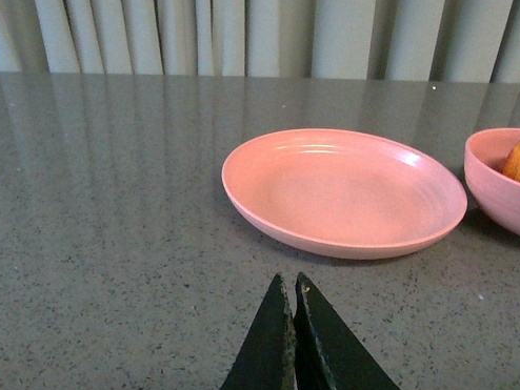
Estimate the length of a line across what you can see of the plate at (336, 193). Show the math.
Actual span ≈ 18.0 cm
Edges: (222, 176), (465, 211)
Span in pixels = √((465 − 222)² + (211 − 176)²) = 246 px
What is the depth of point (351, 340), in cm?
7.5
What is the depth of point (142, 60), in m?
0.70
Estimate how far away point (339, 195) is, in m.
0.36
